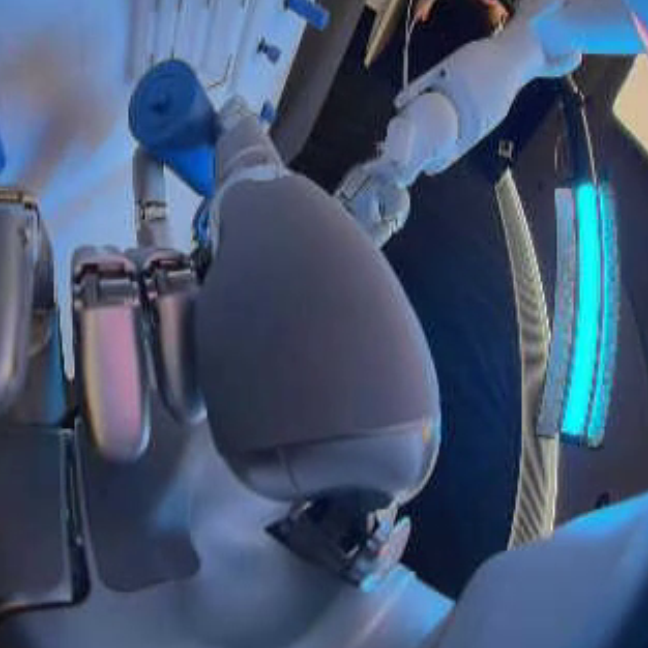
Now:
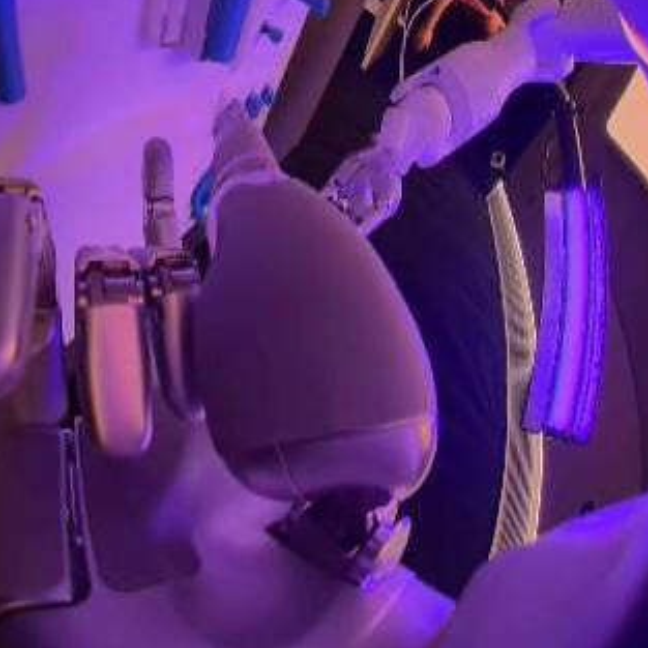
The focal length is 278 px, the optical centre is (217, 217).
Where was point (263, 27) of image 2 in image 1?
[260, 46]
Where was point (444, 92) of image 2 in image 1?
[450, 95]
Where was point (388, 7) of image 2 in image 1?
[388, 2]
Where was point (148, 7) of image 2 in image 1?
[131, 45]
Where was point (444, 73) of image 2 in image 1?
[449, 76]
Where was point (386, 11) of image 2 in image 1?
[387, 6]
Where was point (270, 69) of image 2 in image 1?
[268, 87]
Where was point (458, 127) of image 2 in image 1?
[466, 131]
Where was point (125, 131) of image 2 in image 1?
[118, 172]
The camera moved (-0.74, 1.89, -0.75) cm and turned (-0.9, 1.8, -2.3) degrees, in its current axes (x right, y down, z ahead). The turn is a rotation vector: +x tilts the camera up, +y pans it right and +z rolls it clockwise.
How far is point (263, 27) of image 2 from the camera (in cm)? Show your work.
In image 1: (260, 46)
Lens distortion: too large to triangulate
Depth by eye ≈ 24.4 cm
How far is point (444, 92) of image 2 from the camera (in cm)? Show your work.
In image 1: (450, 95)
Lens distortion: too large to triangulate
Depth by eye ≈ 31.2 cm
